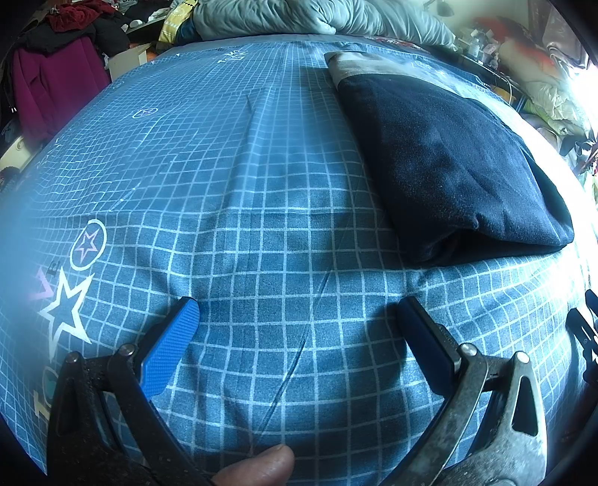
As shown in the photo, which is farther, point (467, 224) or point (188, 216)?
point (188, 216)

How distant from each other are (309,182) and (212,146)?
8.5 centimetres

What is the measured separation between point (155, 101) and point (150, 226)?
0.254m

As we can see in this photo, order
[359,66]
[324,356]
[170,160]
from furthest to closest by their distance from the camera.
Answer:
[359,66]
[170,160]
[324,356]

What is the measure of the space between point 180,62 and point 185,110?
1.305ft

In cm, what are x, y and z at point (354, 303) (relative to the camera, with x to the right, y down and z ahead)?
(2.7, 2.9, 9.8)

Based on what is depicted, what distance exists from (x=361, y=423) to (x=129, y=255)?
5.60 inches

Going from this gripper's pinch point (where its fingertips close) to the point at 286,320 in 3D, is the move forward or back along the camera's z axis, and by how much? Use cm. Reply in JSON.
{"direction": "back", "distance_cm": 3.8}

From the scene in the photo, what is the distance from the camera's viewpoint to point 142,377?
0.172 ft

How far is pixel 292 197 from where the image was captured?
0.130 meters

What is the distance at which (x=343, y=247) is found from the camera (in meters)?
0.113

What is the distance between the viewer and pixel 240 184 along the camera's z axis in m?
0.135

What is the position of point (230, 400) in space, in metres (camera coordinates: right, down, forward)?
(-0.026, 0.066, 0.073)

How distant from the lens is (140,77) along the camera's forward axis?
14.22 inches

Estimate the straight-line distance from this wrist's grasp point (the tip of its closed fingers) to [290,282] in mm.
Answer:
32

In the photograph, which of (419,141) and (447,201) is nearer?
(447,201)

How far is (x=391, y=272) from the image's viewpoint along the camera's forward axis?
0.106 m

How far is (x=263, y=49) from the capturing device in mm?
429

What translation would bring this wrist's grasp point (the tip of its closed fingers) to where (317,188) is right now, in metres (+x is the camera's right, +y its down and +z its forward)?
(0.014, -0.065, 0.004)

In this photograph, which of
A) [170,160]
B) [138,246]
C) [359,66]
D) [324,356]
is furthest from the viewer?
[359,66]

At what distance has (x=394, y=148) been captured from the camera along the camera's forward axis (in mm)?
122

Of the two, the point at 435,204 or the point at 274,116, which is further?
the point at 274,116

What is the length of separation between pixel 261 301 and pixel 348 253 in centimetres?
4.8

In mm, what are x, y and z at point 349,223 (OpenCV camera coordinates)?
(29, -8, 121)

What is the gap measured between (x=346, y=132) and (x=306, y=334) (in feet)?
0.514

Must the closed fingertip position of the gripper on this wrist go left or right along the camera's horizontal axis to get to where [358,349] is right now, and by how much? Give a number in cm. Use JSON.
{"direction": "right", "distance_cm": 2.8}

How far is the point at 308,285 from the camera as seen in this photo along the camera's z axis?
10.2 cm
